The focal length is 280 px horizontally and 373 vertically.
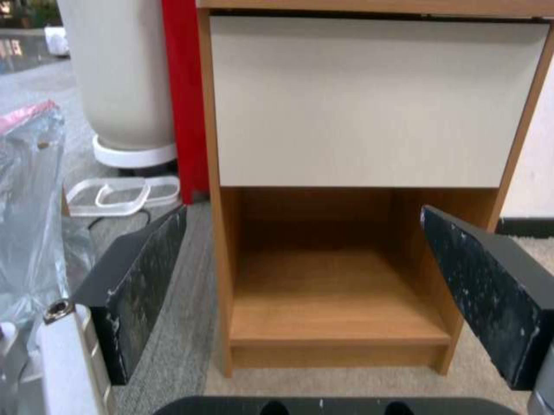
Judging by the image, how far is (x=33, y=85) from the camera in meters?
2.23

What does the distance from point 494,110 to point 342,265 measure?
1.125ft

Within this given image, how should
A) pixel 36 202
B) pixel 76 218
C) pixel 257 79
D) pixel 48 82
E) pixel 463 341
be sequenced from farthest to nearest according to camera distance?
pixel 48 82 > pixel 76 218 > pixel 463 341 > pixel 36 202 > pixel 257 79

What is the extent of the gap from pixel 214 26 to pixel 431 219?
251mm

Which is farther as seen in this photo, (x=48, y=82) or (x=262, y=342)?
(x=48, y=82)

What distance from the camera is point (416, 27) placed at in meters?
0.29

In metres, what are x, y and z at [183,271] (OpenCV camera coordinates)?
(-0.230, 0.117, 0.690)

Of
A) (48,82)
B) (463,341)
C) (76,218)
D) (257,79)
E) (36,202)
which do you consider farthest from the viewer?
(48,82)

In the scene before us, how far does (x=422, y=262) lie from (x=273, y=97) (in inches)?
16.43

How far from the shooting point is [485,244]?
89mm

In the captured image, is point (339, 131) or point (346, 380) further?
point (346, 380)

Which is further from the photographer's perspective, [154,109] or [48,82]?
[48,82]

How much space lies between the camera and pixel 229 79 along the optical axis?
0.30m

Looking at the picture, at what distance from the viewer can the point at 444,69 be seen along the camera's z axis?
1.000 feet

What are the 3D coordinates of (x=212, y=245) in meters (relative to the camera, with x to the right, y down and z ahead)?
(-0.174, 0.077, 0.764)

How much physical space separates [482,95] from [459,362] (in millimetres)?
388

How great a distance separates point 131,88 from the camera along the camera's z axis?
872mm

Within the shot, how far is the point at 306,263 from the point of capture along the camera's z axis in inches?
23.58

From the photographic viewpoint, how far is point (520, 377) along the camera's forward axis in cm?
7.6

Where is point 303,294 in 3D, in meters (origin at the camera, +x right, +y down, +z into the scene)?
(0.049, 0.123, 0.531)

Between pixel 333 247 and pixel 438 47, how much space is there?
0.40m

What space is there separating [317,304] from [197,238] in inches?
15.92

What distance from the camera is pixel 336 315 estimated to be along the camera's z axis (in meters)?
0.49
